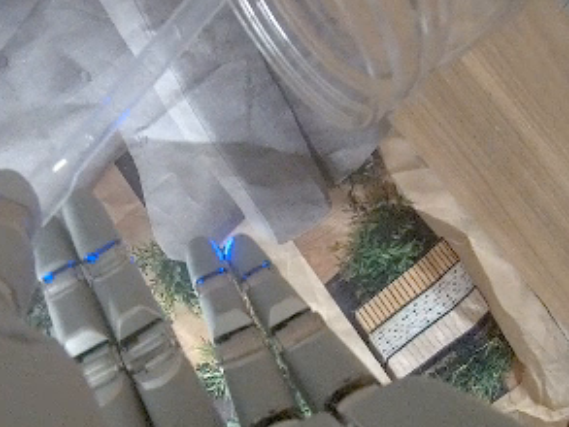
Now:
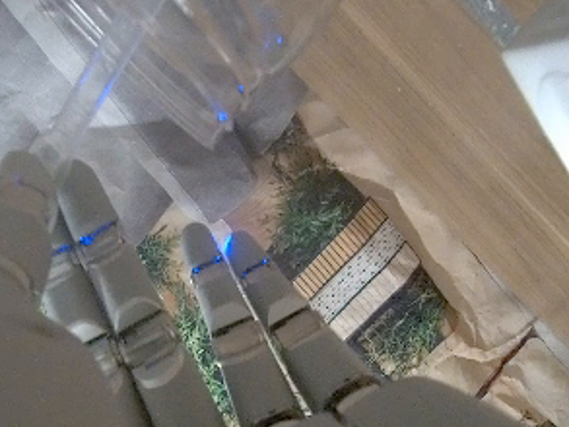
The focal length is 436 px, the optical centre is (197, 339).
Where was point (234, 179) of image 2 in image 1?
[308, 204]
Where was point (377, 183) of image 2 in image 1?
[451, 225]
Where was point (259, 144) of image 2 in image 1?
[336, 173]
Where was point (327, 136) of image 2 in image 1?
[405, 173]
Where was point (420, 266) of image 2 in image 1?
[489, 313]
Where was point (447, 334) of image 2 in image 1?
[512, 387]
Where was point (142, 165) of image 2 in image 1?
[219, 182]
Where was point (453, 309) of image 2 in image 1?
[520, 362]
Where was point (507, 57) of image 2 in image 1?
out of view
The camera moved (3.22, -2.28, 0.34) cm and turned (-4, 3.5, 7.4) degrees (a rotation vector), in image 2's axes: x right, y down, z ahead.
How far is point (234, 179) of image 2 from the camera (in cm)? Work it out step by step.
Same point in image 1: (308, 204)
Lens distortion: small, but non-square pixels can throw off triangulation
Estimated depth ~ 45.9 cm
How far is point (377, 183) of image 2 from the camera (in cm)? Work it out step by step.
Same point in image 1: (451, 225)
Lens distortion: small, but non-square pixels can throw off triangulation
Estimated depth ~ 46.2 cm
